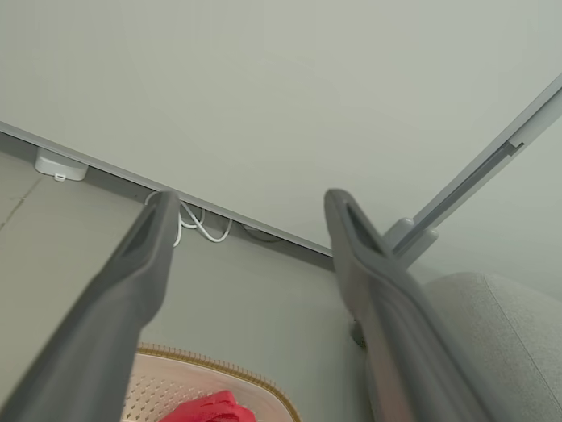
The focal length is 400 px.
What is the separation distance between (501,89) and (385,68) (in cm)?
23.2

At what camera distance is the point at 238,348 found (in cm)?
71.3

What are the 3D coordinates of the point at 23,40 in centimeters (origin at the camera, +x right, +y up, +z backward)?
(-40.4, 26.7, -57.0)

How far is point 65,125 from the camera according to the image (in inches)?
26.51

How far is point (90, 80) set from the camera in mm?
624

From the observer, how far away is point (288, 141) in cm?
74.2

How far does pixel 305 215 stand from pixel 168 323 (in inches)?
14.32

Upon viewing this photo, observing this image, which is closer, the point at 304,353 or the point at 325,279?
the point at 304,353

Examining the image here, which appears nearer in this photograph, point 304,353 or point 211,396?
point 211,396

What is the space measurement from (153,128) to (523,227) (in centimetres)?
86.8

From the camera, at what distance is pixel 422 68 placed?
671 mm

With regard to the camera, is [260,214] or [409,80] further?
[260,214]

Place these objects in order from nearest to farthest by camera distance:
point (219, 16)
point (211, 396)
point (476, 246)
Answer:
point (211, 396)
point (219, 16)
point (476, 246)

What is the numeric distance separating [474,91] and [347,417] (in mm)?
634

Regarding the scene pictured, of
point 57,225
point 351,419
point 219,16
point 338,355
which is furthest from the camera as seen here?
point 338,355

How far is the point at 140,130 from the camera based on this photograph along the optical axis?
695 millimetres

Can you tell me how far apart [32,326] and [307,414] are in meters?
0.46

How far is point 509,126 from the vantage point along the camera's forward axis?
76.7cm

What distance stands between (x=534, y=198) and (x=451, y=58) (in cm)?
42.8

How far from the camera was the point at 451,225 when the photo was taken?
941 mm

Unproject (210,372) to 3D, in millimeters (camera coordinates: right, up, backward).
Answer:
(-85, -194, -489)

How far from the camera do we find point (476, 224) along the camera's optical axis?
943 mm

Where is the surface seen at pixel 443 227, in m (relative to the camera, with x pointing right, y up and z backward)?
(0.380, -0.038, -0.943)
